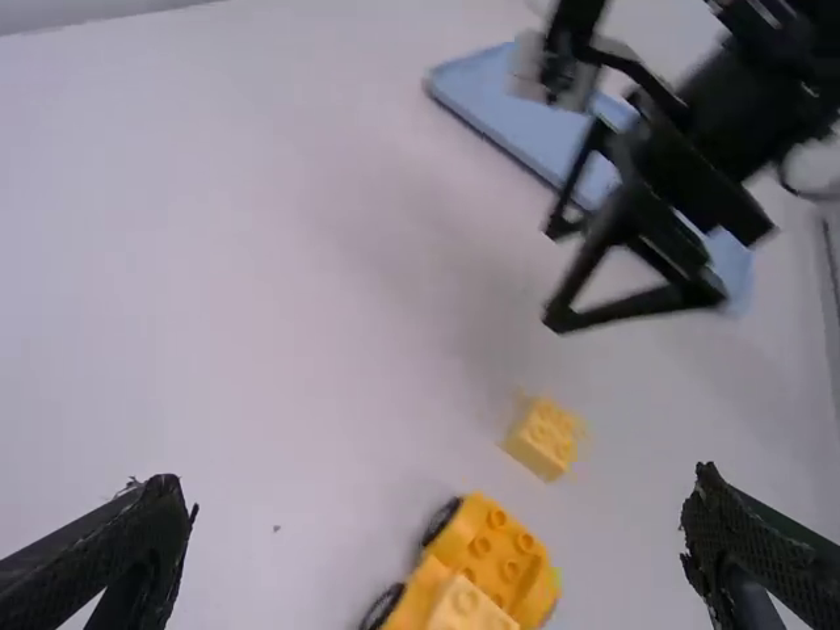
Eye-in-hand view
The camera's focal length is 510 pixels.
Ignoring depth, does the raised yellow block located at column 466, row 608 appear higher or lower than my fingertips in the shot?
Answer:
lower
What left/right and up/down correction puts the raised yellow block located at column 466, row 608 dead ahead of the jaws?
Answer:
right: 1.3 centimeters, down: 11.1 centimeters
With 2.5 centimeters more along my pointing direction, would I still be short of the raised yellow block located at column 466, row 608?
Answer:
yes
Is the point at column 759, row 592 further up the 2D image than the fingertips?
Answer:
no
